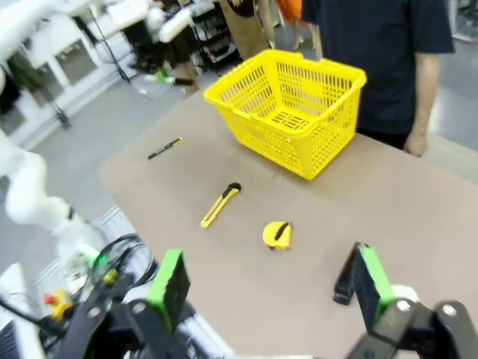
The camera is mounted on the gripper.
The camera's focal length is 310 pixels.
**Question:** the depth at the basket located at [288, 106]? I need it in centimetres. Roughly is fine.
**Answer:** 96

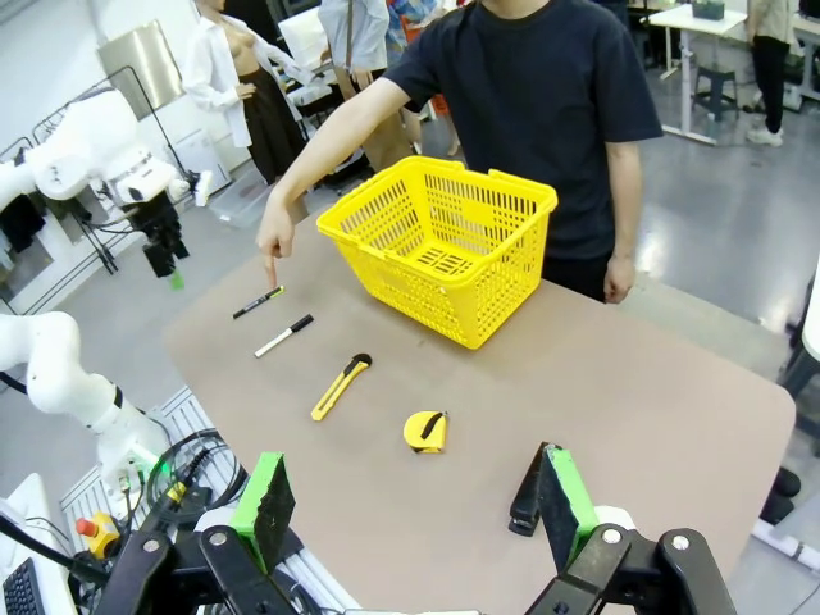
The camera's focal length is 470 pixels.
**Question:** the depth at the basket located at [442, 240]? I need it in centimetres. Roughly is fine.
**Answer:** 95

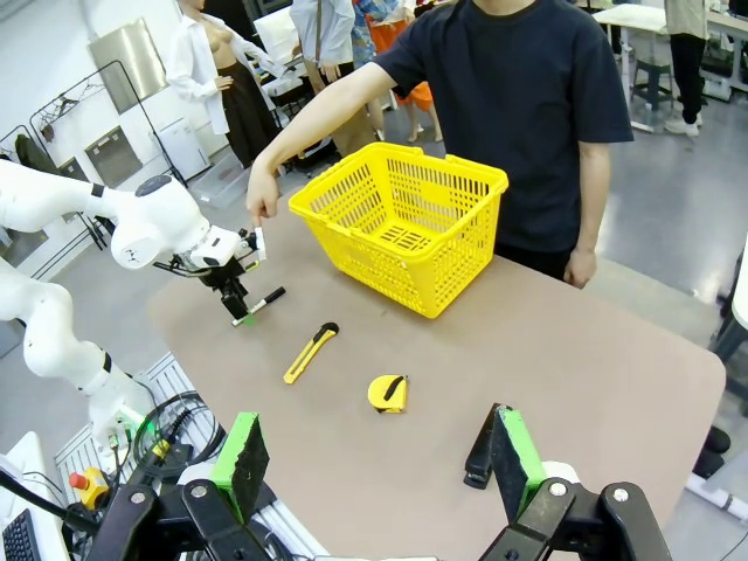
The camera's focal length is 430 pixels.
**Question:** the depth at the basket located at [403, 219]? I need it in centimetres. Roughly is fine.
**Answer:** 95

